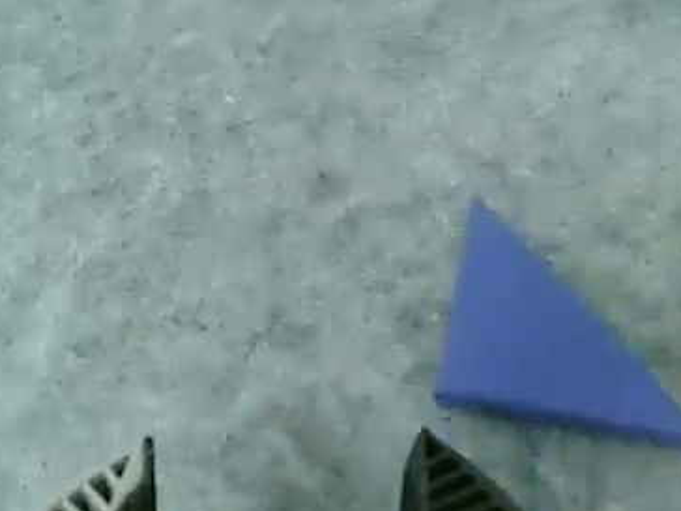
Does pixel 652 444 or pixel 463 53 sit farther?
pixel 463 53

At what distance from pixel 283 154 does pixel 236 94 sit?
2.3 centimetres

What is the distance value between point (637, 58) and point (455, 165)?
0.05 meters

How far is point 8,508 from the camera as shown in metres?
0.16

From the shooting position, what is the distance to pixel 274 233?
0.19 metres

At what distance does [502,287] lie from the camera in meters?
0.17

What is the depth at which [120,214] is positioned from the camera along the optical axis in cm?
19.6

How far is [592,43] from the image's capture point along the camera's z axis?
0.21 m

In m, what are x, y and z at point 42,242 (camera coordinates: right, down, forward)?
(-0.070, -0.003, 0.193)

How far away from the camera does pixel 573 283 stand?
0.18 metres

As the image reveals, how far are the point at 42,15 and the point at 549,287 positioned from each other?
15.5 cm

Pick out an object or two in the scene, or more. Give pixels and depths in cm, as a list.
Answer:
- dark blue triangle (541, 350): 16.6 cm

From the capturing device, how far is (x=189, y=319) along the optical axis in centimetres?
18.1

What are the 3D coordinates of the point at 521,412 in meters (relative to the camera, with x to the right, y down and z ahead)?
(0.033, 0.029, 0.163)

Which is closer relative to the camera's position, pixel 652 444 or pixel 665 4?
pixel 652 444

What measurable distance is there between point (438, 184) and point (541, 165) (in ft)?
0.07

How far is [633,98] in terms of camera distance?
0.677ft
